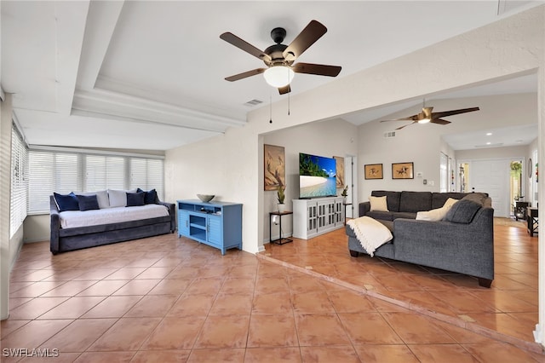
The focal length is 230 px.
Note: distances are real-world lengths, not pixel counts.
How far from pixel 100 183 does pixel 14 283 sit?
3488 millimetres

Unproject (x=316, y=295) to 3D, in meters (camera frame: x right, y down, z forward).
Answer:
(0.48, 1.26, 2.57)

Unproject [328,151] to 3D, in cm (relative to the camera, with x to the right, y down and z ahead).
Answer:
(145, -79, 607)

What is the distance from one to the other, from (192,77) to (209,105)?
2.91ft

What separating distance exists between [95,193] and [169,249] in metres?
2.73

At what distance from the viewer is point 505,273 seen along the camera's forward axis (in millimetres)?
3000

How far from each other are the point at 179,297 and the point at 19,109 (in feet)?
10.2

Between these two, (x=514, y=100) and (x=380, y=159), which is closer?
(x=514, y=100)

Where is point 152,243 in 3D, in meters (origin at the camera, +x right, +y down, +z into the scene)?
(-2.50, 1.29, 4.87)

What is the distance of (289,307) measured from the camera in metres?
2.33

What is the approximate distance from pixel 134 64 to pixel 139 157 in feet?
15.6

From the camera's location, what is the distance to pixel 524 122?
485 cm

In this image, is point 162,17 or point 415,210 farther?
point 415,210

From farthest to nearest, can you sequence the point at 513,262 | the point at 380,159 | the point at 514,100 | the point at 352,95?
the point at 380,159 > the point at 514,100 > the point at 513,262 > the point at 352,95

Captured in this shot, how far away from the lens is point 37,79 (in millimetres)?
2139

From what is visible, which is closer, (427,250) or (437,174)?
(427,250)

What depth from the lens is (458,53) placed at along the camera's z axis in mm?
2002

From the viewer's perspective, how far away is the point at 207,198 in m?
4.67

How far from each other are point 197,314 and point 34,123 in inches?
159

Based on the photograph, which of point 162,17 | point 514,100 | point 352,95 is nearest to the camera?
point 162,17

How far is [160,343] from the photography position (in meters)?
1.82

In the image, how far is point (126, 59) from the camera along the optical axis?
7.53 feet

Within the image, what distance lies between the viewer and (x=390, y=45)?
2186 mm
